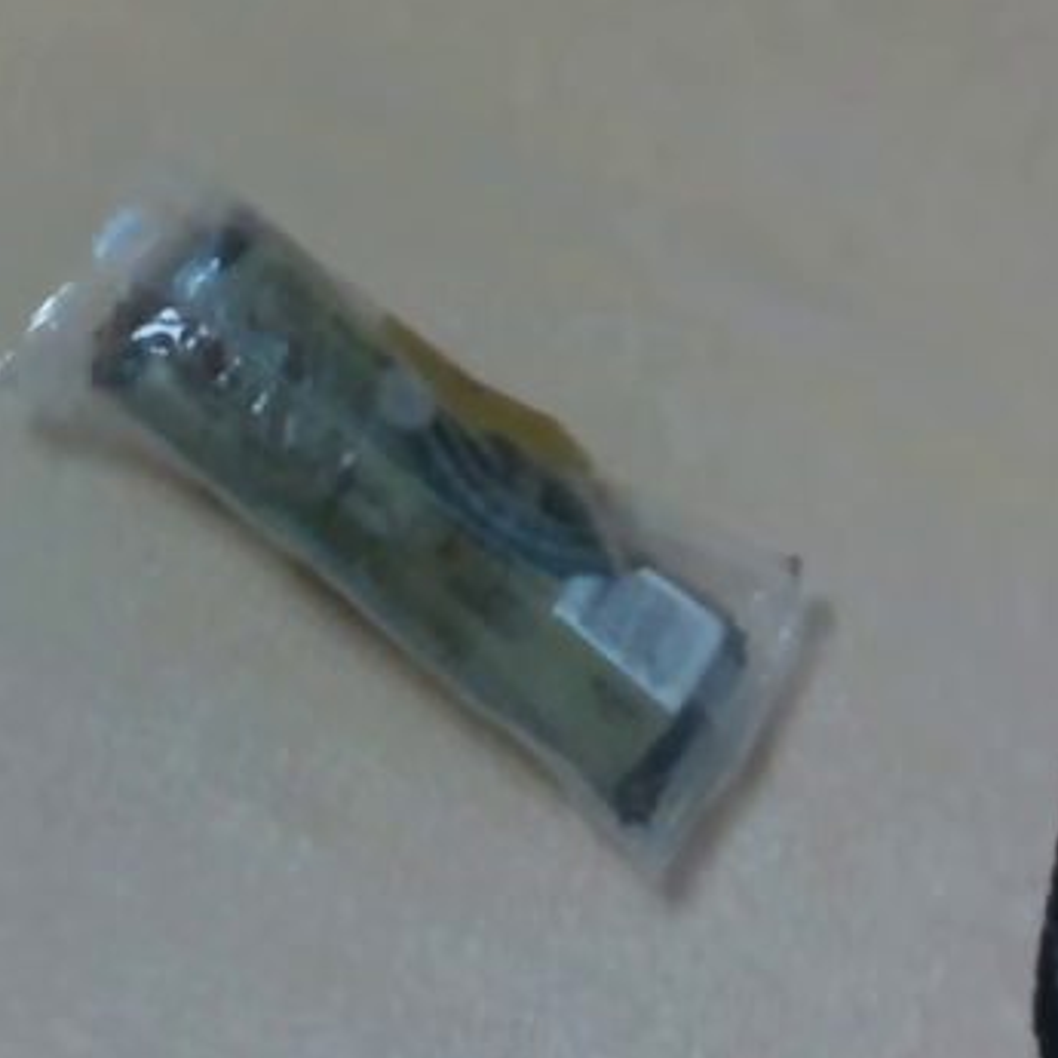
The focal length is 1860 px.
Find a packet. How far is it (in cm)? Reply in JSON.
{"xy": [412, 510], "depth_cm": 27.8}
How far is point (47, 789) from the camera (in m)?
0.302
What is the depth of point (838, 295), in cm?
33.1
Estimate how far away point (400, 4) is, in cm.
33.0
